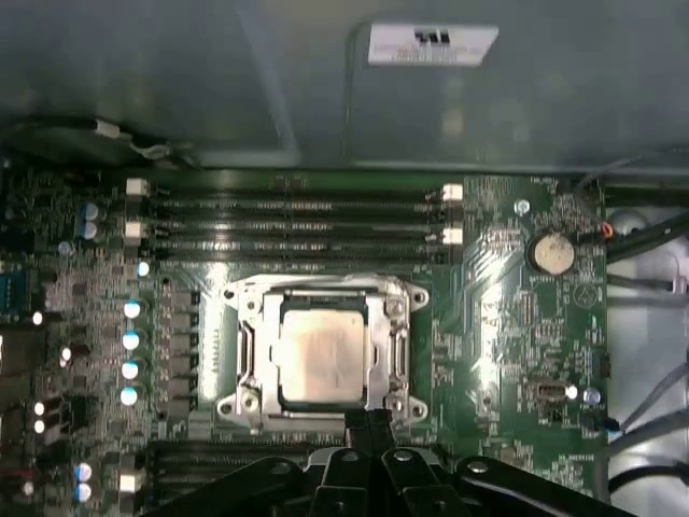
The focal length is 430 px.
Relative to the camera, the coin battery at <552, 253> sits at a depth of 209 mm.
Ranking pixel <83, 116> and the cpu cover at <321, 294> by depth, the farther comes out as the cpu cover at <321, 294>.
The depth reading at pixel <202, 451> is 205 mm.
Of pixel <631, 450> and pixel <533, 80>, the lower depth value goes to pixel <533, 80>.
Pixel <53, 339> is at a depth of 208 mm.
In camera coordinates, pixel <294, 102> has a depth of 142 mm.
